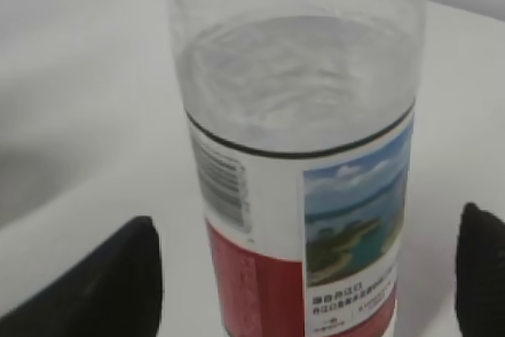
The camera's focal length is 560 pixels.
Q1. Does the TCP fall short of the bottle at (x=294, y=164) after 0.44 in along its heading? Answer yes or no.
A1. yes

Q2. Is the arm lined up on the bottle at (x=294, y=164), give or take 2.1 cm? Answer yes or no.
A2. yes

